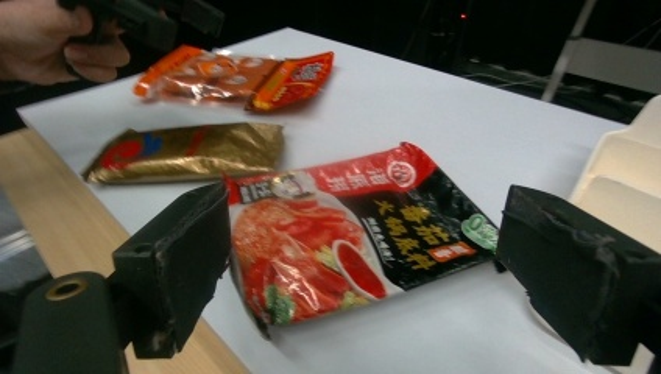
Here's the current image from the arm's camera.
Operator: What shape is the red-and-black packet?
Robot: Flat and rectangular
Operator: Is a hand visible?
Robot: Yes, part of a hand is visible at the upper left.
Operator: What distance separates the packet at 351,226 from the camera? No need to be exact.
Robot: About 26 cm
Operator: The packet at 351,226 is how far from the spot at 498,103? No need to be exact.
Robot: About 34 cm
Operator: So is the spot at 454,349 further from the camera than 30 cm, would you say?
Robot: No
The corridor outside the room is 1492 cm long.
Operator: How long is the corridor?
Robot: The corridor is 1492 cm long.
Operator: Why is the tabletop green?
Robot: The tabletop isn't green; it's white.
Operator: the spot at 72,197 or the spot at 563,16 nearer to camera
Robot: The spot at 72,197
